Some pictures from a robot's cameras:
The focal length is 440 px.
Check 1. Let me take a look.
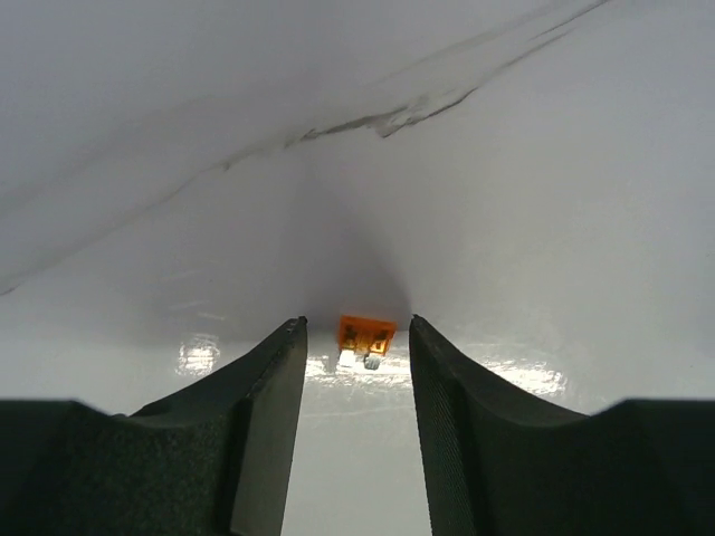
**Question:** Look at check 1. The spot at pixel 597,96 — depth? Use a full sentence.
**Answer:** The camera sees the spot at pixel 597,96 at a depth of 13.7 cm.

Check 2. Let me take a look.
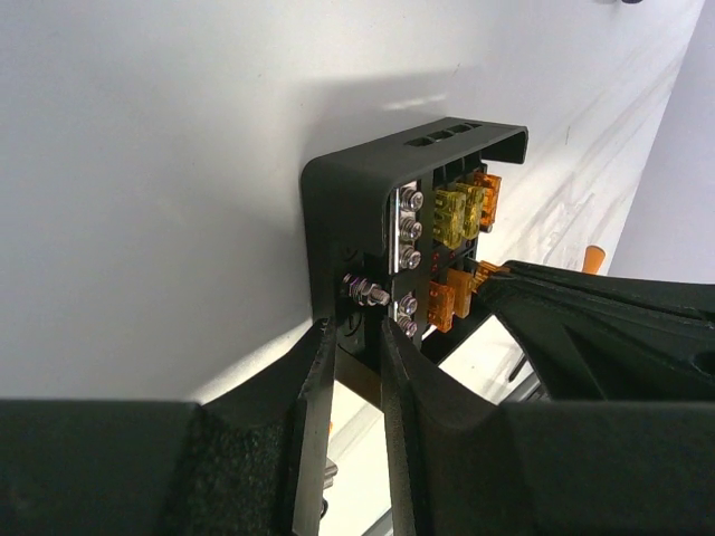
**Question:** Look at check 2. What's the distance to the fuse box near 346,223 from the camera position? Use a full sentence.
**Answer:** The fuse box near 346,223 has a depth from the camera of 12.0 cm.

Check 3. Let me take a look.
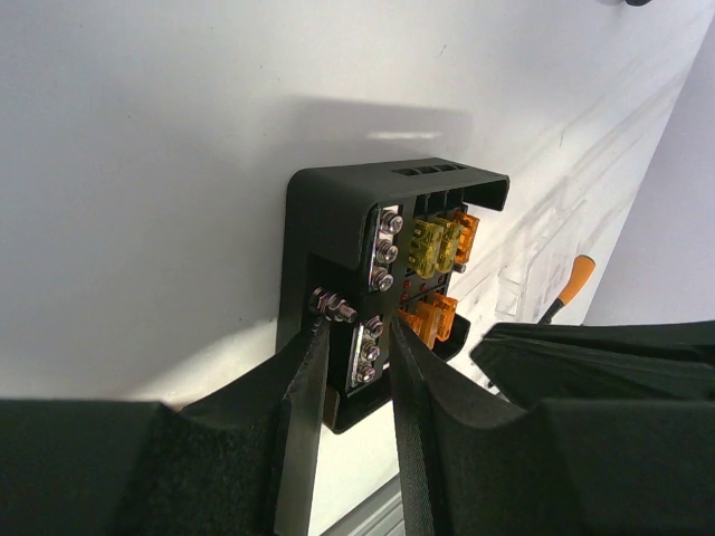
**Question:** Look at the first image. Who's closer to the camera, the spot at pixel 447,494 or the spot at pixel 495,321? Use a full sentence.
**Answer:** Of the spot at pixel 447,494 and the spot at pixel 495,321, the lower depth value goes to the spot at pixel 447,494.

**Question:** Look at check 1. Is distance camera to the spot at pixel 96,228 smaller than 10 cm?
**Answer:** no

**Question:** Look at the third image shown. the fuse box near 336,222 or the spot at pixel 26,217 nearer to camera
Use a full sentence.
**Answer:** For the fuse box near 336,222 versus the spot at pixel 26,217, closer to the camera is the spot at pixel 26,217.

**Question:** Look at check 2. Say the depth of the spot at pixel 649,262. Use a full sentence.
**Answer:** The camera is separated from the spot at pixel 649,262 by 59.6 cm.

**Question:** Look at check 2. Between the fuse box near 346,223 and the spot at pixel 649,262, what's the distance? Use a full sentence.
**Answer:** As the crow flies, the fuse box near 346,223 to the spot at pixel 649,262 is 62.5 cm.

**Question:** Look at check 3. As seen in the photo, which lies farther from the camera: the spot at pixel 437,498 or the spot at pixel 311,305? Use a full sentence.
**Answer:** From the camera's viewpoint, the farther of the spot at pixel 437,498 and the spot at pixel 311,305 is the spot at pixel 311,305.

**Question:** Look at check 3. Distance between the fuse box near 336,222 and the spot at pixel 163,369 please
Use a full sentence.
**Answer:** A straight line from the fuse box near 336,222 to the spot at pixel 163,369 would be 6.6 cm long.

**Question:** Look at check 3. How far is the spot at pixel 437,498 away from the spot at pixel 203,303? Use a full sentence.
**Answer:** The actual distance between the spot at pixel 437,498 and the spot at pixel 203,303 is close to 9.0 cm.

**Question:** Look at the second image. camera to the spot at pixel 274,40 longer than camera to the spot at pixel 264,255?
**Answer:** no

